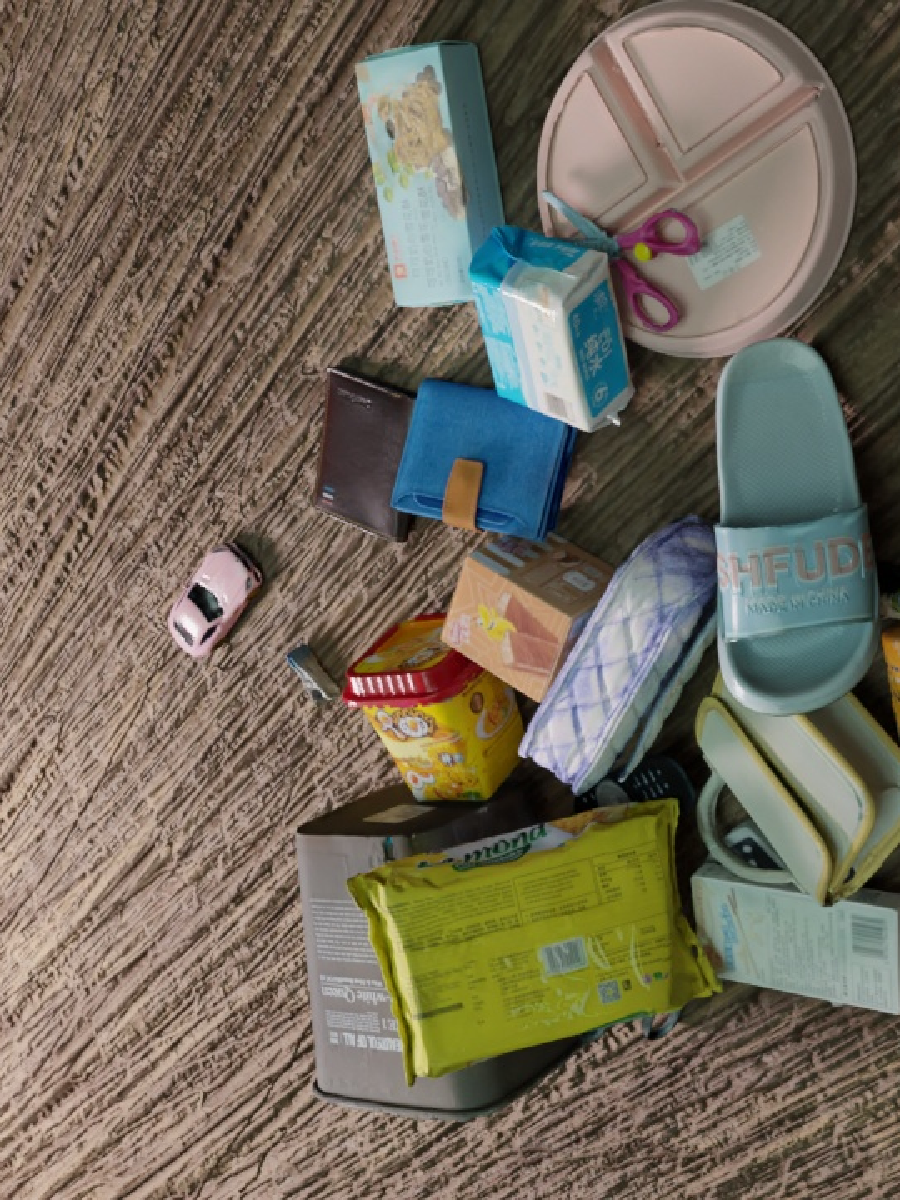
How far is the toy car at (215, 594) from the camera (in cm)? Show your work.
Opposite edges: (245, 551), (180, 648)
Real size across the view ≈ 10.3 cm
Size in the image = sqrt((245 - 180)^2 + (648 - 551)^2) = 117 px
Focal length ≈ 1530 px
Distance = focal length * real size / size in the image = 1530 * 10.3 / 117 = 134.7 cm
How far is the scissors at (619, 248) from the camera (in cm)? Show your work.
Opposite edges: (545, 203), (698, 227)
Real size across the view ≈ 10.3 cm
Size in the image = sqrt((698 - 545)^2 + (227 - 203)^2) = 155 px
Distance = focal length * real size / size in the image = 1530 * 10.3 / 155 = 101.7 cm
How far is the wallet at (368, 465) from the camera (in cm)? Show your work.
Opposite edges: (376, 382), (360, 528)
Real size across the view ≈ 11.6 cm
Size in the image = sqrt((376 - 360)^2 + (528 - 382)^2) = 147 px
Distance = focal length * real size / size in the image = 1530 * 11.6 / 147 = 120.7 cm
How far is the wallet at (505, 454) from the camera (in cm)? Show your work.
Opposite edges: (404, 441), (566, 478)
Real size across the view ≈ 12.2 cm
Size in the image = sqrt((566 - 404)^2 + (478 - 441)^2) = 166 px
Distance = focal length * real size / size in the image = 1530 * 12.2 / 166 = 112.4 cm
